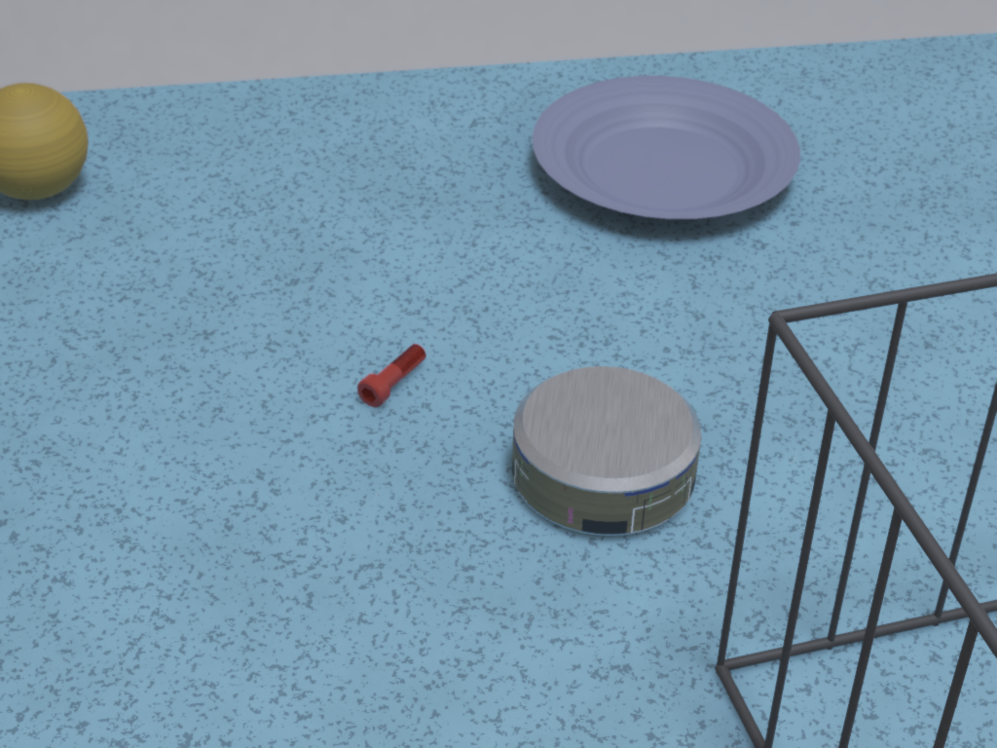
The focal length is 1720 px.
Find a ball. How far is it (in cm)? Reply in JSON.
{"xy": [39, 141], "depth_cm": 92.3}
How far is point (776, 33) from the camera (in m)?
2.917
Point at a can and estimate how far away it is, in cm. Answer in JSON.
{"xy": [606, 450], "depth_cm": 76.2}
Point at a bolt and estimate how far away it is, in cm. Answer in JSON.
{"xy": [389, 376], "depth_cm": 83.4}
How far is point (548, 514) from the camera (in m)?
0.769
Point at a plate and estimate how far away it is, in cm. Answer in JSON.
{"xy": [666, 147], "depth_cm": 101.4}
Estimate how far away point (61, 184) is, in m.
0.946
